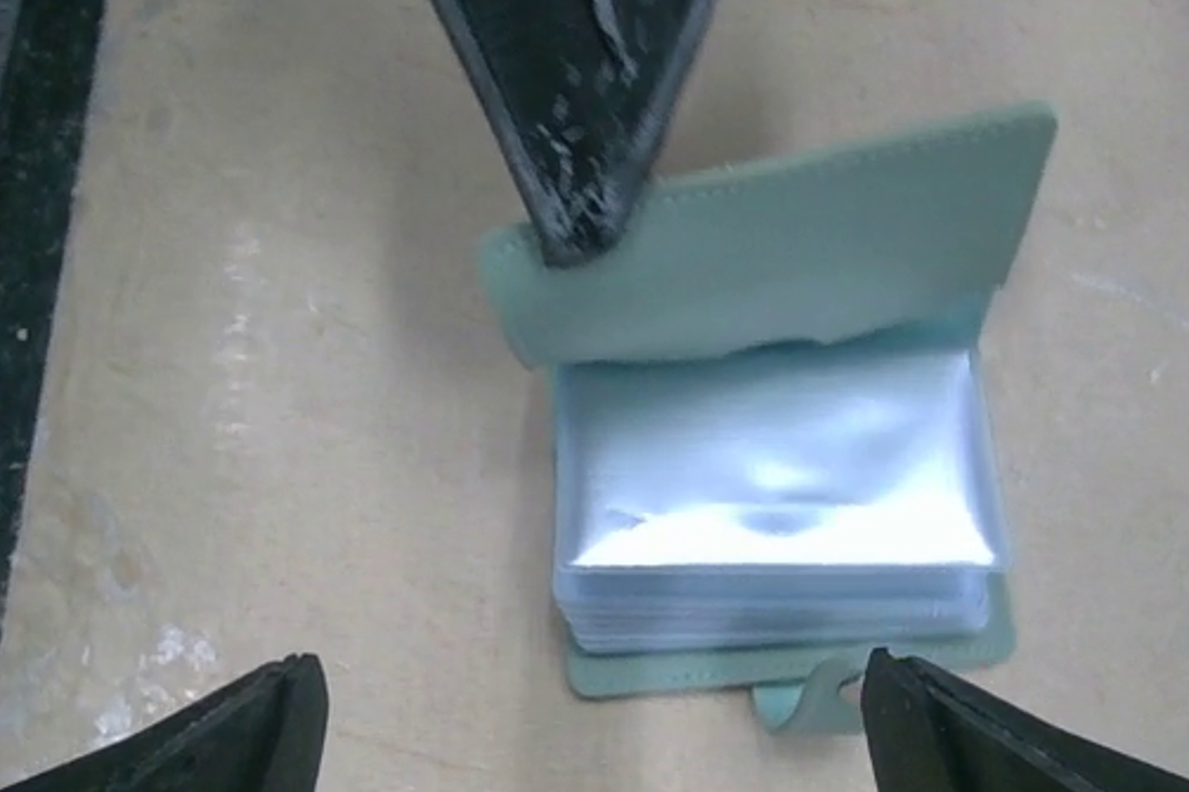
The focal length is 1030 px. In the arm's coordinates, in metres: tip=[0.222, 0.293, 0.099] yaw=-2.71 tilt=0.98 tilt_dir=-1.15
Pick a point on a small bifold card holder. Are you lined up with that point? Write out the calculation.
Small bifold card holder: pixel (781, 542)
Spot straight below the gripper: (581, 705)
Gap right in the picture ≈ 0.042 m
Gap up in the picture ≈ 0.034 m
Picture right, in the arm's axes = (cos(yaw), sin(yaw)) = (cos(-2.71), sin(-2.71)) = (-0.908, -0.418)
Picture up, in the arm's axes = (-sin(yaw), cos(yaw)) = (0.418, -0.908)
Move = gap right * picture right + gap up * picture up = 0.042 * (-0.908, -0.418) + 0.034 * (0.418, -0.908) = (-0.024, -0.048) m
Goal = tip + move = (0.222, 0.293) + (-0.024, -0.048) = (0.198, 0.245) m
Distance to move = sqrt((-0.024)^2 + (-0.048)^2) = 0.054 m
Lined up (within 0.02 m)? 0.054 >= 0.02, so no
